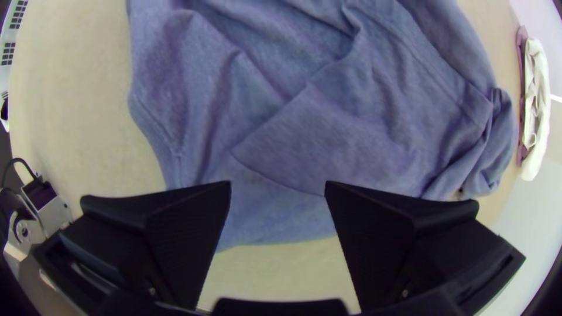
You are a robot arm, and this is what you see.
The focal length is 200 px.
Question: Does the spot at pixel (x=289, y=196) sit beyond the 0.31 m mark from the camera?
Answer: No

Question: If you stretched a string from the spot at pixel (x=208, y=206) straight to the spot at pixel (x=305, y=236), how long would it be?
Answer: 0.110 m

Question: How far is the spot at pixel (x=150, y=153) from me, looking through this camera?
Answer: 0.138 m

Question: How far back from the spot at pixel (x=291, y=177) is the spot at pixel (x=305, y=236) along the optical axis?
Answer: 0.023 m

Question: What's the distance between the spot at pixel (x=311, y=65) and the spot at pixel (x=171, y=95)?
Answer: 0.093 m

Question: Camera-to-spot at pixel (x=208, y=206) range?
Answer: 0.073 m

